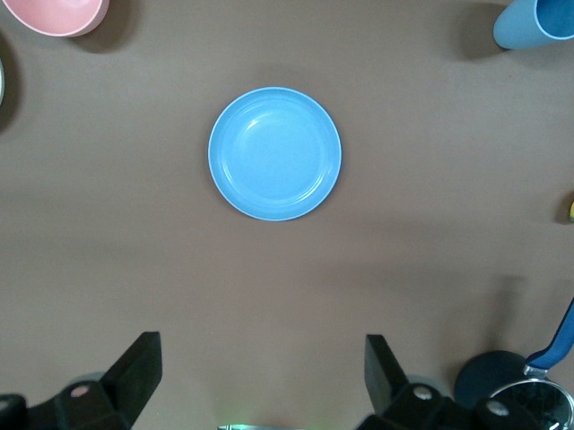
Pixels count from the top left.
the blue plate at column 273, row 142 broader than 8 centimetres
Yes.
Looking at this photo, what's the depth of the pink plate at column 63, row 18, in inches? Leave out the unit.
18.9
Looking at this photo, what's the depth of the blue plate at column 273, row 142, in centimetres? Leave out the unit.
53.1
